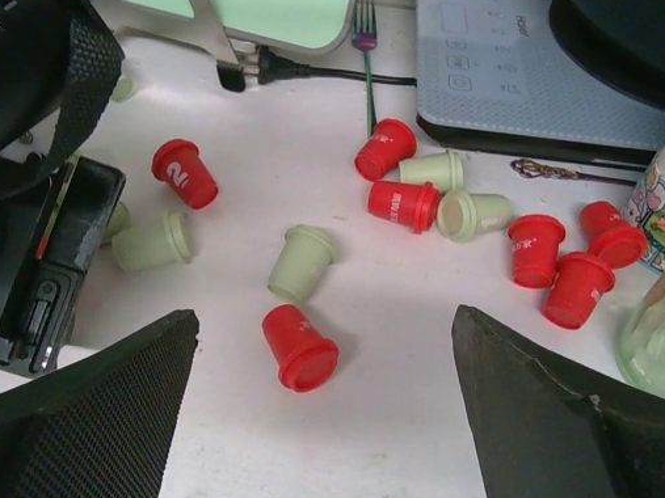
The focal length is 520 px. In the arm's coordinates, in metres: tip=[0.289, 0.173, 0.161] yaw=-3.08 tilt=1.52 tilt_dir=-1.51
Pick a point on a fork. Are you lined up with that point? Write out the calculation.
Fork: pixel (363, 38)
Spot straight below the gripper: (307, 468)
Gap right in the image ≈ 0.044 m
Gap up in the image ≈ 0.383 m
Image right, in the arm's axes = (cos(yaw), sin(yaw)) = (cos(-3.08), sin(-3.08)) = (-0.998, -0.062)
Image up, in the arm's axes = (-sin(yaw), cos(yaw)) = (0.062, -0.998)
Move = gap right · image right + gap up · image up = 0.044 · (-0.998, -0.062) + 0.383 · (0.062, -0.998) = (-0.020, -0.385) m
New position = tip + move = (0.289, 0.173) + (-0.020, -0.385) = (0.269, -0.212) m
Distance to move = √((-0.020)² + (-0.385)²) = 0.386 m
Lined up (within 0.02 m)? 0.386 ≥ 0.02, so no
